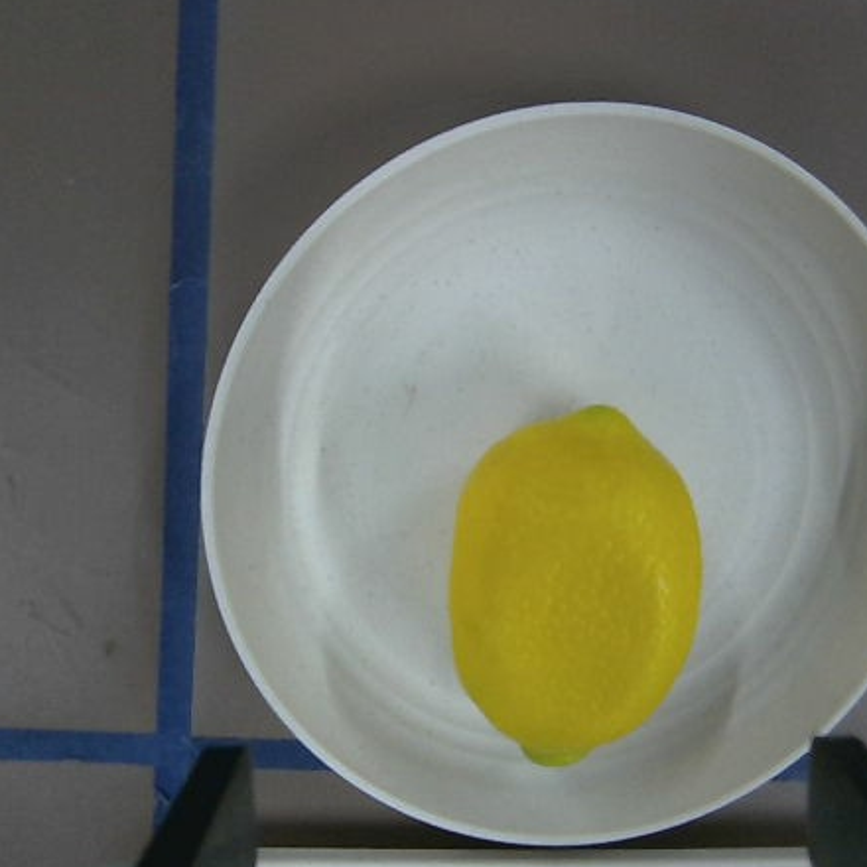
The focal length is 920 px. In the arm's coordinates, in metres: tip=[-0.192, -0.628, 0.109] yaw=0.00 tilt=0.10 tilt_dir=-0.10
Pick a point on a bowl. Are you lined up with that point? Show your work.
Bowl: pixel (556, 259)
Where the gripper would land: (485, 653)
Gap right in the image ≈ 0.028 m
Gap up in the image ≈ 0.093 m
Image right, in the arm's axes = (cos(yaw), sin(yaw)) = (cos(0.00), sin(0.00)) = (1.000, 0.000)
Image up, in the arm's axes = (-sin(yaw), cos(yaw)) = (0.000, 1.000)
Move = gap right * image right + gap up * image up = 0.028 * (1.000, 0.000) + 0.093 * (0.000, 1.000) = (0.028, 0.093) m
Target = tip + move = (-0.192, -0.628) + (0.028, 0.093) = (-0.164, -0.535) m
Length of the move = sqrt(0.028^2 + 0.093^2) = 0.097 m
Lined up (within 0.02 m)? 0.097 >= 0.02, so no
